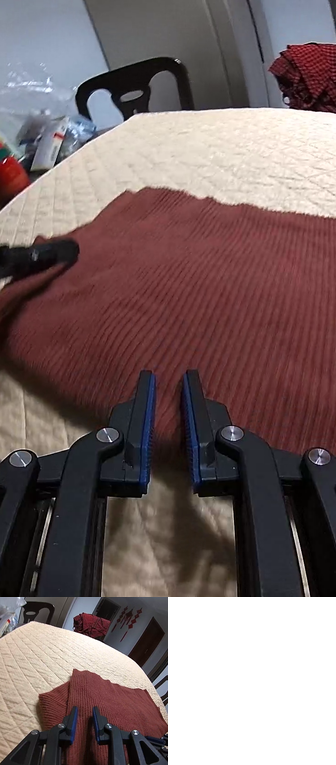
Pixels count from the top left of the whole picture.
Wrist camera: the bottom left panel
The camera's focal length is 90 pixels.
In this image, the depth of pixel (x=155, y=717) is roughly 0.200 metres.
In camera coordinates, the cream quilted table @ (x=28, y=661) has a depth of 0.174 metres.
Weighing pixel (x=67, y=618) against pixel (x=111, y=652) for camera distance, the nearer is pixel (x=111, y=652).
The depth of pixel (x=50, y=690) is 0.148 metres.
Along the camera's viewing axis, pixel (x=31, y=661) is 0.178 metres out.
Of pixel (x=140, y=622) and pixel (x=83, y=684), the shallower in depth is pixel (x=83, y=684).
